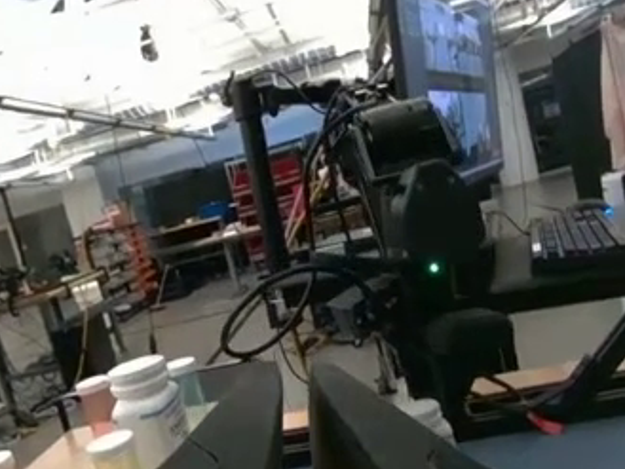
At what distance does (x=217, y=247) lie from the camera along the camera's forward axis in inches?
211.59

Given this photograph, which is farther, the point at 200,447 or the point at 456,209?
the point at 456,209

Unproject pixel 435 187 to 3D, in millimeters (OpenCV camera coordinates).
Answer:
(90, -34, 475)

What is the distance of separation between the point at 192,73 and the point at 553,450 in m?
4.92

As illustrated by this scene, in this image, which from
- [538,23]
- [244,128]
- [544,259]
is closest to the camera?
[544,259]

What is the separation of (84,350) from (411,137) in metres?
3.94

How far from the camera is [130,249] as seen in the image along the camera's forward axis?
5159 millimetres

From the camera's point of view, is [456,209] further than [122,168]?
No

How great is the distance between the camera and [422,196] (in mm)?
474

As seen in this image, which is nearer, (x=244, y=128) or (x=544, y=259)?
(x=544, y=259)

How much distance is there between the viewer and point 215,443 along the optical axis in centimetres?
7.2

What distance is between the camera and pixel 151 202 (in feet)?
17.23

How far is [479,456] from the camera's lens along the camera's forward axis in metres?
0.64

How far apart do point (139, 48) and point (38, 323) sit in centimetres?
233.1

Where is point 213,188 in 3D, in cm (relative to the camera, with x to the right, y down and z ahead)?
(-88.3, -39.8, 539.9)

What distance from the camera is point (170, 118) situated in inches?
206.05

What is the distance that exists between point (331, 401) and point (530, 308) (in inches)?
41.45

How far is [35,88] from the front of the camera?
4.76m

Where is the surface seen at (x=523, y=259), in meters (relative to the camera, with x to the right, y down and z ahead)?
(0.373, 0.047, 1.154)

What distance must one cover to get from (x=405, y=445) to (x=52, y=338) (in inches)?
174.78

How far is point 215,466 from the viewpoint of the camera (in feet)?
0.21

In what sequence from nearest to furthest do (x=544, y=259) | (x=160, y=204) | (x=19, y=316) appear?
(x=544, y=259) < (x=19, y=316) < (x=160, y=204)

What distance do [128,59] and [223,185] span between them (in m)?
1.30
